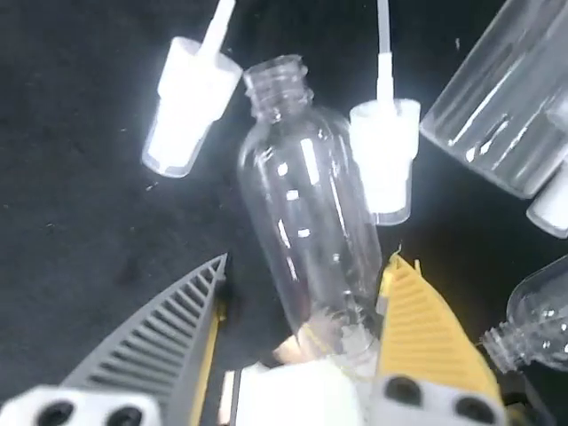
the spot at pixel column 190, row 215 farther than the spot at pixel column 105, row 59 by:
0.026 m
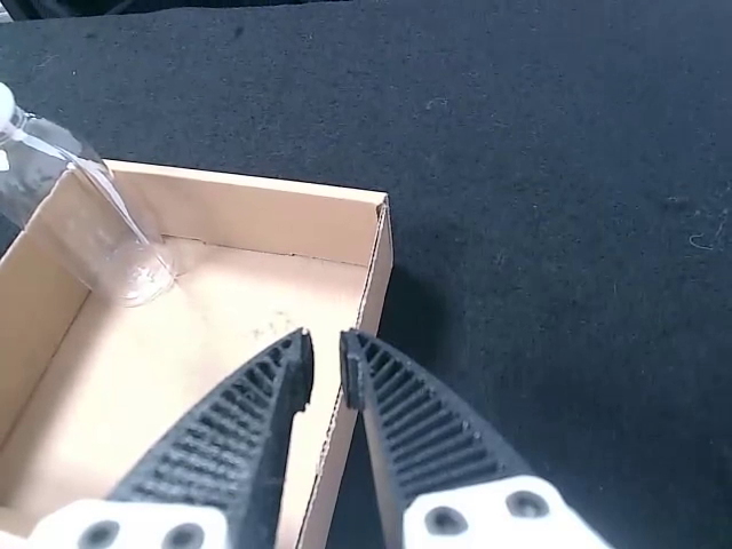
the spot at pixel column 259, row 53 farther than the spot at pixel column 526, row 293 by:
0.111 m
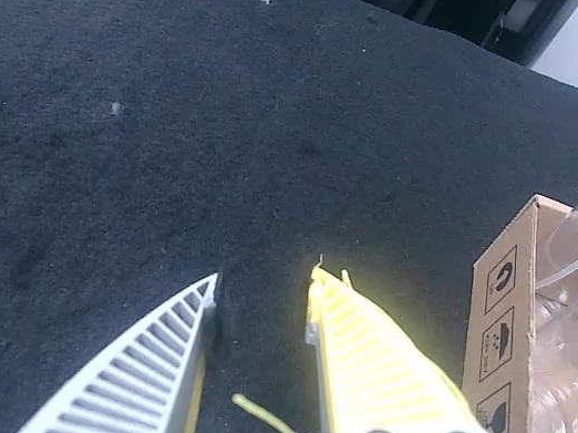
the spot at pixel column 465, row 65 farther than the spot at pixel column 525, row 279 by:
0.179 m
